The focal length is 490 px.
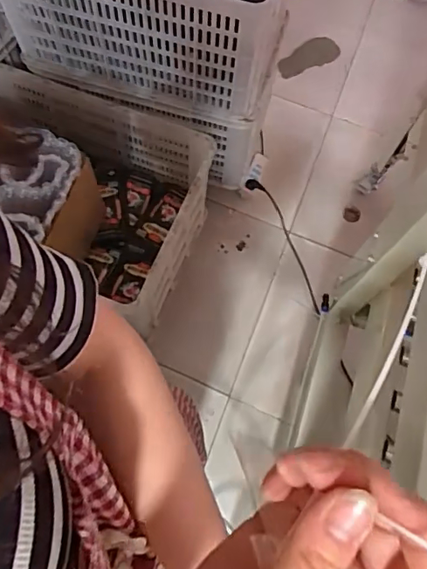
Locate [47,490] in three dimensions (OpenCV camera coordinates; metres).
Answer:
(-0.070, 0.080, 0.242)

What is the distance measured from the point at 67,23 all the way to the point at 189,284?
801mm

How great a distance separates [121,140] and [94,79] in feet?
0.536

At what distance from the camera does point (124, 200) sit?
1.259 metres

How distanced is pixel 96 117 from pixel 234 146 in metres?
0.345

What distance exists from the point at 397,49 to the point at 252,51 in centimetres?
106.7

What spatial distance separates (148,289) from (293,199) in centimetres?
79.4

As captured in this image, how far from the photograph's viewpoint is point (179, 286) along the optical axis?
1487 mm

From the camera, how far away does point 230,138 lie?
1.150m

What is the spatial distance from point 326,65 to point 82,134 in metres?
1.004

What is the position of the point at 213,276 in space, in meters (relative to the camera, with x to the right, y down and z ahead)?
(0.001, -0.048, 1.482)

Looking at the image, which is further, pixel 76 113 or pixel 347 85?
pixel 347 85

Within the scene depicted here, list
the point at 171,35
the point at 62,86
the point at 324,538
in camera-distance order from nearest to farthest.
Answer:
the point at 324,538 → the point at 171,35 → the point at 62,86

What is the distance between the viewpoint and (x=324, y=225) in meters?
1.554

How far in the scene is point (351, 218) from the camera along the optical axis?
1.524 meters

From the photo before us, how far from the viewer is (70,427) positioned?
0.972ft

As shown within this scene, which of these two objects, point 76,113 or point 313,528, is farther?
point 76,113

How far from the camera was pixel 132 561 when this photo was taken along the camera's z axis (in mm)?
408

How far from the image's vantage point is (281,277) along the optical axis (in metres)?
1.461

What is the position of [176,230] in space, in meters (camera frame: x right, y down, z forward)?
(-0.074, -0.122, 1.000)

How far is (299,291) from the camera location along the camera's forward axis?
1440mm

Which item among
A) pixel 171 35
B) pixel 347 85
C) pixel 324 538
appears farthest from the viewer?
pixel 347 85

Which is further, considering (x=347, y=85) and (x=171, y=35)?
(x=347, y=85)
